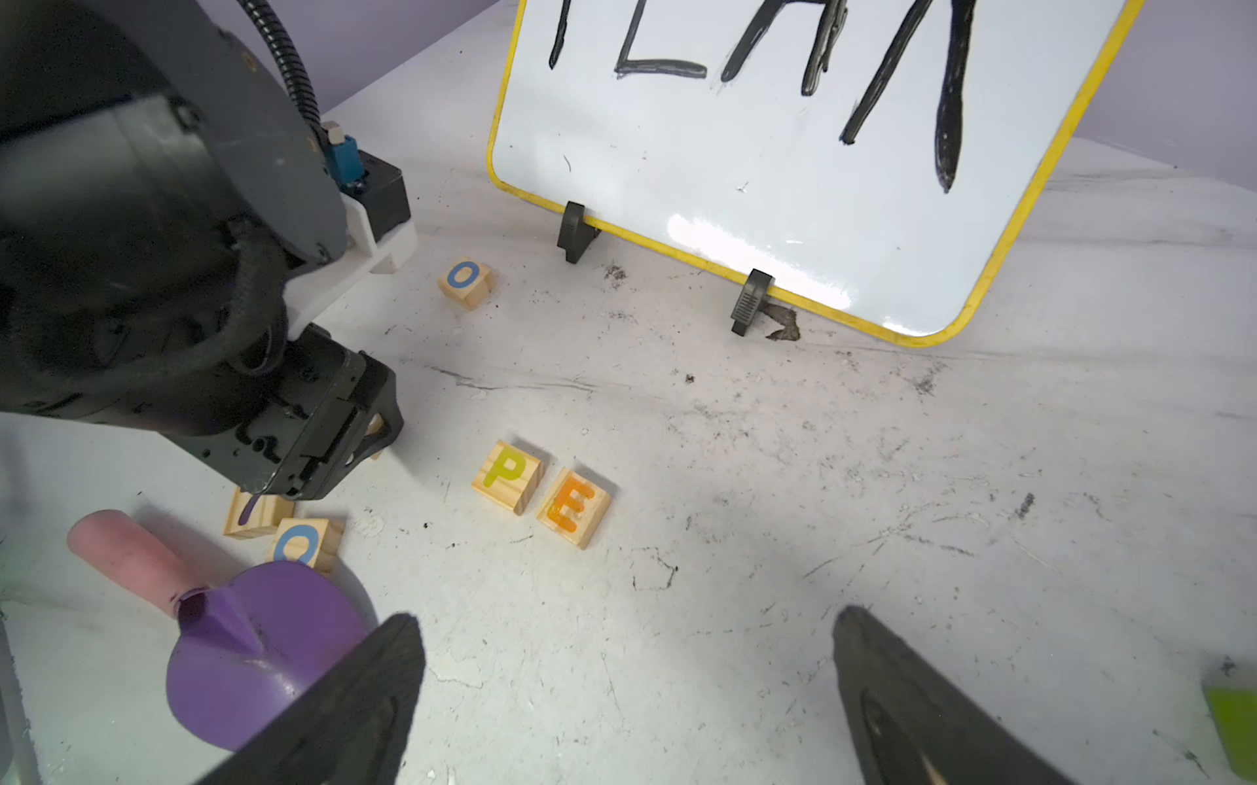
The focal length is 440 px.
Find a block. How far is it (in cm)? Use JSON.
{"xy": [508, 478], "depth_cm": 24.7}
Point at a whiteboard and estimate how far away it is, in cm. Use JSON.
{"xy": [704, 161], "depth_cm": 28.1}
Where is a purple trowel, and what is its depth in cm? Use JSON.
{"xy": [268, 630], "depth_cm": 21.5}
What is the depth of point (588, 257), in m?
0.338
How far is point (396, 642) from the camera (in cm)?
8.8
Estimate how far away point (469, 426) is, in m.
0.282
